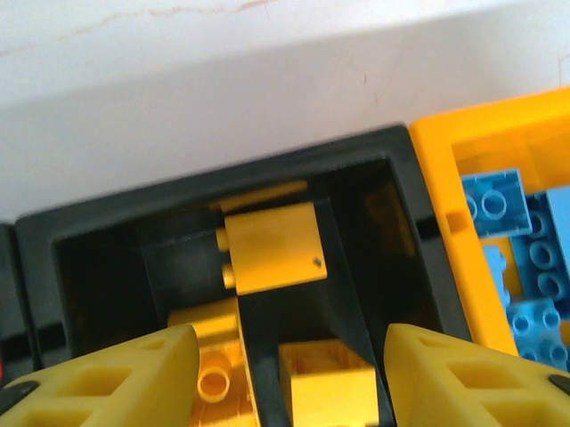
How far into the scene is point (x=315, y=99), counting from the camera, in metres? Its depth is about 0.193 m.
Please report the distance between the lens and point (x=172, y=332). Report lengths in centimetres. Roughly 8.6 cm.
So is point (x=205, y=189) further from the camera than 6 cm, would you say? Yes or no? yes
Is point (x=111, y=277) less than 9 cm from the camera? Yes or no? no
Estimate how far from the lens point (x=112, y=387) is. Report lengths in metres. I'd estimate 0.073 m.
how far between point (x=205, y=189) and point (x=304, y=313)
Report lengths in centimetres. They're about 9.7 cm apart.
